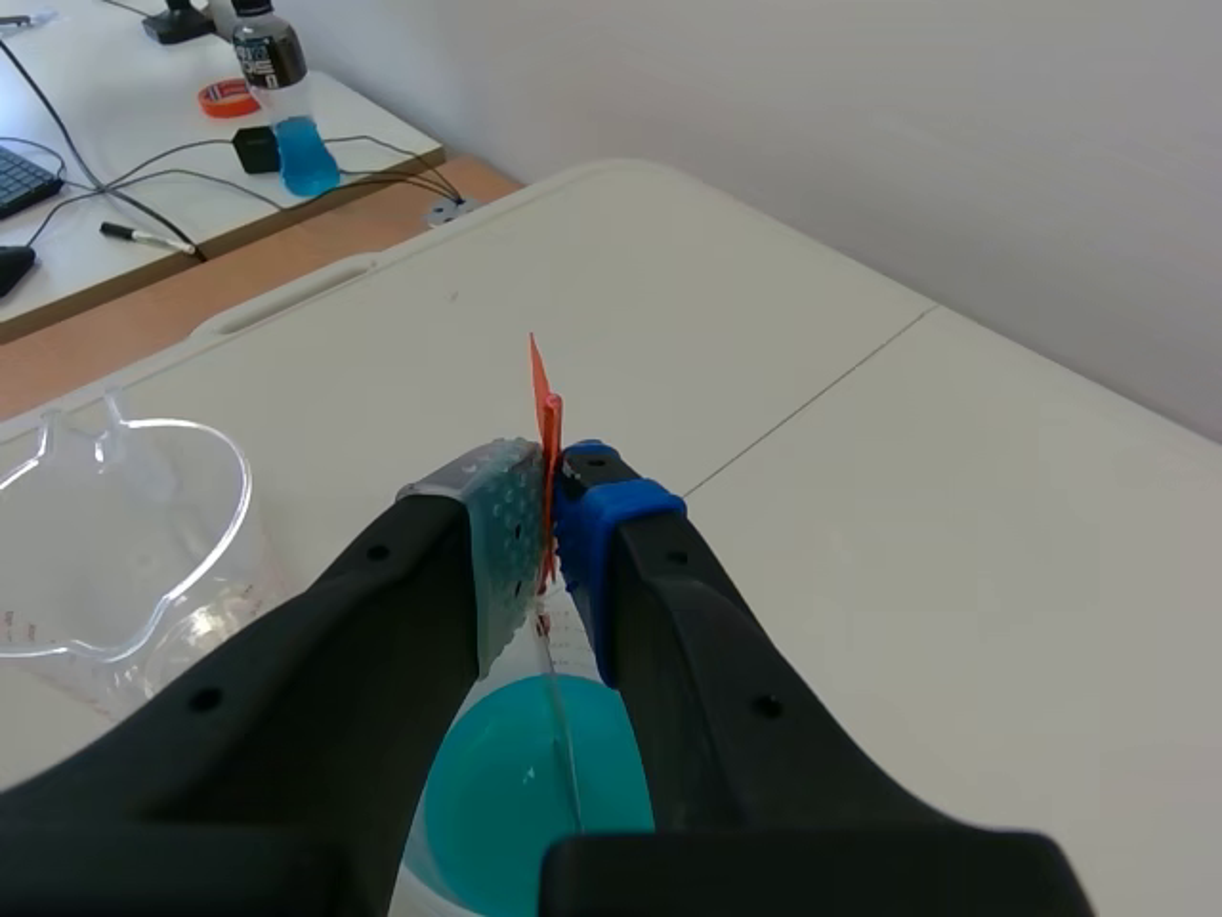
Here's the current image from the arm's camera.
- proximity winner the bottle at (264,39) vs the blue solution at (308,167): The bottle
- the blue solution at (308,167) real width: 5.9 cm
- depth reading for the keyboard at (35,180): 93.4 cm
